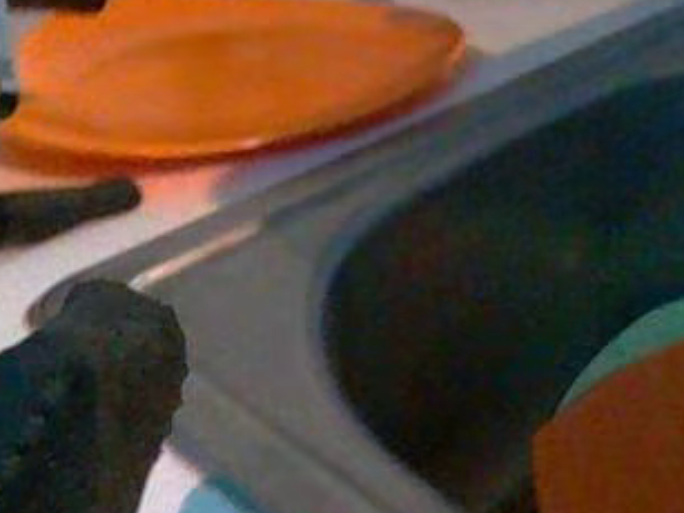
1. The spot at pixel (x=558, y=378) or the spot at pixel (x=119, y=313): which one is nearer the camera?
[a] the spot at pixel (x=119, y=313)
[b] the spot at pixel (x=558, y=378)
a
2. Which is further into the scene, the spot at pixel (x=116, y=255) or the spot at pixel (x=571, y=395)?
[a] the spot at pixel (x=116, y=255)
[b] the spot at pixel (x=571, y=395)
b
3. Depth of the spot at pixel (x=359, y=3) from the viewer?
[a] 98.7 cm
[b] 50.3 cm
b
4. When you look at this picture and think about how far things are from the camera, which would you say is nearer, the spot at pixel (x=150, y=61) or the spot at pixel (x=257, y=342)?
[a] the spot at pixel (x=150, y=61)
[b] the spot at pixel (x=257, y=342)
b
